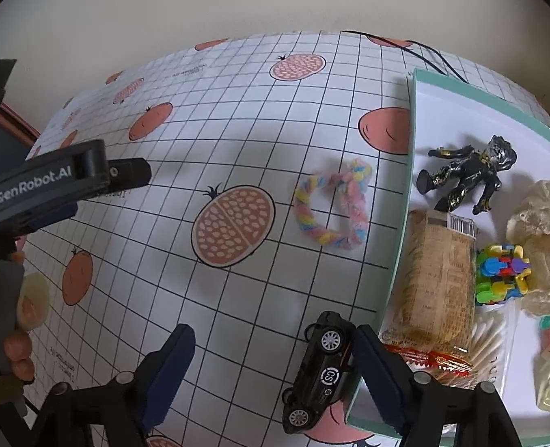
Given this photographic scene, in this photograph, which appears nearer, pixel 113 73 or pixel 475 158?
pixel 475 158

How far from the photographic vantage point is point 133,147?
10.64 inches

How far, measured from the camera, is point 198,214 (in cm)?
19.9

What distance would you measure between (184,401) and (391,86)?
34.6 centimetres

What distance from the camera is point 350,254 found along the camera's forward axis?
0.159 meters

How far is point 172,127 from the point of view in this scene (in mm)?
262

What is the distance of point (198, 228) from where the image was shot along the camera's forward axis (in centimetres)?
19.4

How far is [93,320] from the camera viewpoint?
0.184m

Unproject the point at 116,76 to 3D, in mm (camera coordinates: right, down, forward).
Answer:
(-371, -373, 435)

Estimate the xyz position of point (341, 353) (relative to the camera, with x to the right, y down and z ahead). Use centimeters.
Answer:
(3.4, 6.4, 10.9)

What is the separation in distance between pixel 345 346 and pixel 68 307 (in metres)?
0.288

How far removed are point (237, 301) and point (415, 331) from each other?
114 mm

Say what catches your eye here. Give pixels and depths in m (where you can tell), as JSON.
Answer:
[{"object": "bench", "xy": [227, 107], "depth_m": 0.251}, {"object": "braided ring", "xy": [331, 209]}, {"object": "teal tray", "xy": [410, 201]}]

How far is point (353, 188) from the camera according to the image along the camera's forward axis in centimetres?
13.4

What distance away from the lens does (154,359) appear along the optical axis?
0.070m

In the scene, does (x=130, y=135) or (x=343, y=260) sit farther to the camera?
(x=130, y=135)

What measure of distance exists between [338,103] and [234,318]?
212 mm

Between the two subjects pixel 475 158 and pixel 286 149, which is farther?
pixel 286 149
